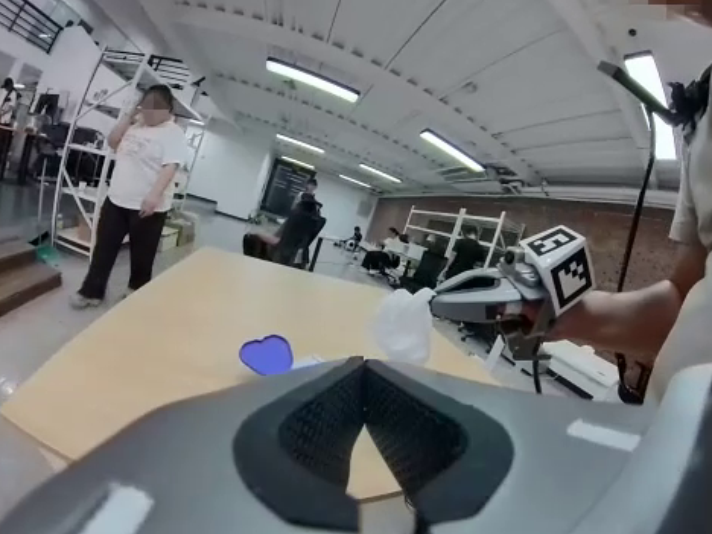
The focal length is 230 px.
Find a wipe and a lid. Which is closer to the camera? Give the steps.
Wipe: pixel (405, 326), depth ~ 26.4 cm
Lid: pixel (267, 355), depth ~ 37.1 cm
Compare the depths: 26.4 < 37.1
Answer: wipe
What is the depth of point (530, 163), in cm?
319.3
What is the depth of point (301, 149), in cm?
542.3
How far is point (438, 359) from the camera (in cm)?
67.0
